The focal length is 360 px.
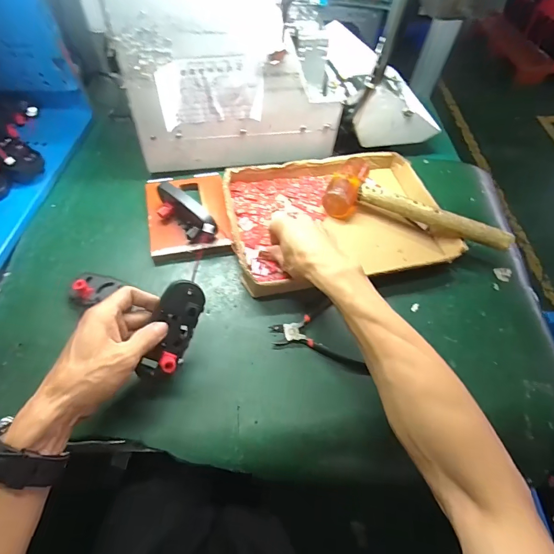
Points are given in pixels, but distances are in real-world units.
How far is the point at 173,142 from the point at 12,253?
0.283 m

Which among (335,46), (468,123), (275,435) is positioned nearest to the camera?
(275,435)

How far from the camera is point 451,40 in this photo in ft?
2.360

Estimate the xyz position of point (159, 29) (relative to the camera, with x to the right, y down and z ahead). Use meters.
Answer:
(-0.142, -0.300, 0.440)

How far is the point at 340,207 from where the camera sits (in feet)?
1.852

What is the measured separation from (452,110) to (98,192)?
2139mm

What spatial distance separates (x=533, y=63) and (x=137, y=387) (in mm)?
2708

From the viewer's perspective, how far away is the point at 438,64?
0.757 meters

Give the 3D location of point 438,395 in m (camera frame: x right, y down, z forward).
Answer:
(0.143, 0.105, 0.323)

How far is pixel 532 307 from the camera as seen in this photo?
1.733 feet

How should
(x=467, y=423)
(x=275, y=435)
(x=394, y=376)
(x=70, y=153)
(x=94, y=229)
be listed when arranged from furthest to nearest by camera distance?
1. (x=70, y=153)
2. (x=94, y=229)
3. (x=275, y=435)
4. (x=394, y=376)
5. (x=467, y=423)

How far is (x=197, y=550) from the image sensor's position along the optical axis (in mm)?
437

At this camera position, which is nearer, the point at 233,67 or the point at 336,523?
the point at 233,67

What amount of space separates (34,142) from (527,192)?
2.097 metres

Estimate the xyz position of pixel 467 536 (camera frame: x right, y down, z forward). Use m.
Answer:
(0.146, 0.200, 0.280)

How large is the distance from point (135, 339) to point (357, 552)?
48.0 centimetres

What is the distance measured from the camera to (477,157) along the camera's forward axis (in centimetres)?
190.3

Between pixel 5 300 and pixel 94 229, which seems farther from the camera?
pixel 94 229

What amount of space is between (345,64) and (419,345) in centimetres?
61.1

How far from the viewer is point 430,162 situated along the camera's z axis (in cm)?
68.5

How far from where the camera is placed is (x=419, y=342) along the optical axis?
14.17 inches

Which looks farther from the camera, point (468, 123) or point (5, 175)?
point (468, 123)

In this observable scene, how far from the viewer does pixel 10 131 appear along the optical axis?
615mm
